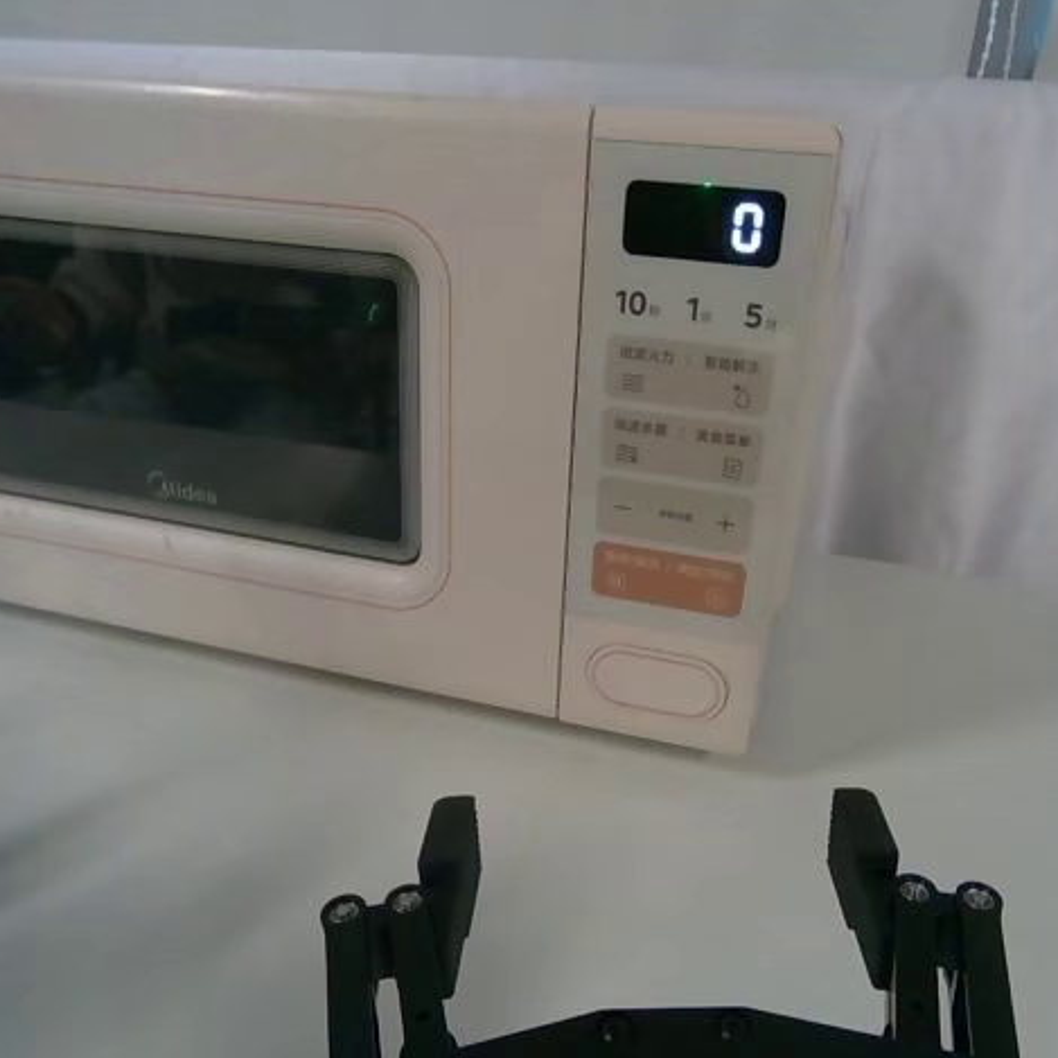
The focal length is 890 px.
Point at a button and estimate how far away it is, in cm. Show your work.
Pixel: (682, 686)
Edge pixels: (587, 667), (724, 694)
Apparent span = √((724 − 587)² + (694 − 667)²) = 140 px
Actual span ≈ 5.6 cm
Depth = focal length × actual span ÷ apparent span = 890 × 5.6 ÷ 140 = 35.6 cm
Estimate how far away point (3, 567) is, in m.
0.421
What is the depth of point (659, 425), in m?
0.319
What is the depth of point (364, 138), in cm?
30.7
